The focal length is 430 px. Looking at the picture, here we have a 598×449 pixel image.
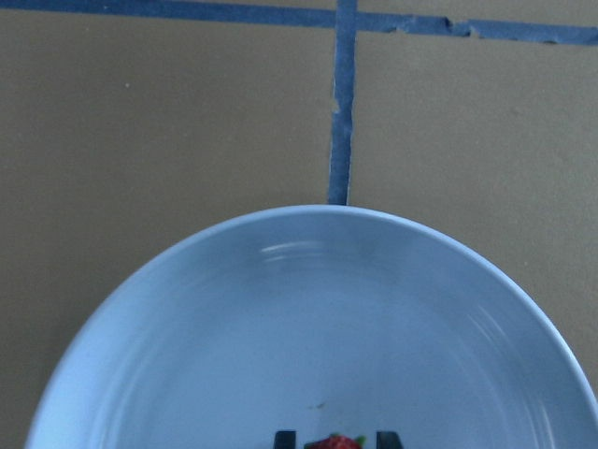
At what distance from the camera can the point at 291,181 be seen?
18.8cm

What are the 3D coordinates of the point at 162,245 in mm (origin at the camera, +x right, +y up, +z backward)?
(-58, -9, -183)

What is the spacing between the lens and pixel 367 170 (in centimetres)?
19.0

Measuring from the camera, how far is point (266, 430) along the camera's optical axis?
16.8 centimetres

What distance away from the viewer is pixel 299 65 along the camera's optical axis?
0.649 feet

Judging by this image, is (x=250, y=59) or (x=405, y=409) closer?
(x=405, y=409)

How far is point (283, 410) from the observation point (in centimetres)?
16.9

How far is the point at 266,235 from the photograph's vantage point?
164mm

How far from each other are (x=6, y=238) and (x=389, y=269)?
16.0 centimetres

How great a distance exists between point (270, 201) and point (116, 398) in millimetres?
97

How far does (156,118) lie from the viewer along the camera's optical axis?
0.19 m

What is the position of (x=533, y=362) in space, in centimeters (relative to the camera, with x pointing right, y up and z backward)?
(8.7, -5.2, -16.1)

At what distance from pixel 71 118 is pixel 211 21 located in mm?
77

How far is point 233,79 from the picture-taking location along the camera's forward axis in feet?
0.64

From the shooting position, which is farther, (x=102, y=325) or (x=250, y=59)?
(x=250, y=59)

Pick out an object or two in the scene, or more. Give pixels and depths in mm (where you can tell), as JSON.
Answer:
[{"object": "strawberry", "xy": [334, 441]}, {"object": "plate", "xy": [318, 308], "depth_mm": 175}]
